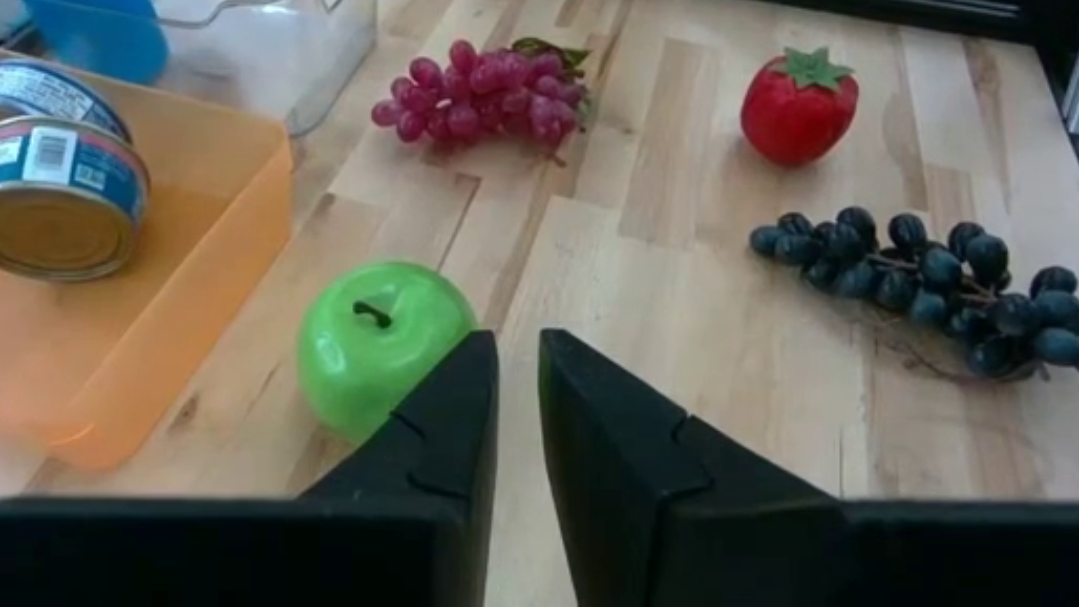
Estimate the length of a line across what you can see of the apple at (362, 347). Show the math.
True size ≈ 7.5 cm
Opposite edges: (309, 403), (435, 271)
Size in the image = √((435 - 309)² + (403 - 271)²) = 182 px
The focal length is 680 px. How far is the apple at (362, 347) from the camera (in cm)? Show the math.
Distance from the camera = focal length × true size / size in the image = 680 × 7.5 / 182 = 28.0 cm
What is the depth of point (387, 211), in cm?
40.7
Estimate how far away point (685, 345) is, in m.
0.346
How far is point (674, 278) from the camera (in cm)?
37.5
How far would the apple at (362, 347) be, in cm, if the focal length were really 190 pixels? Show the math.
Distance from the camera = focal length × true size / size in the image = 190 × 7.5 / 182 = 7.8 cm
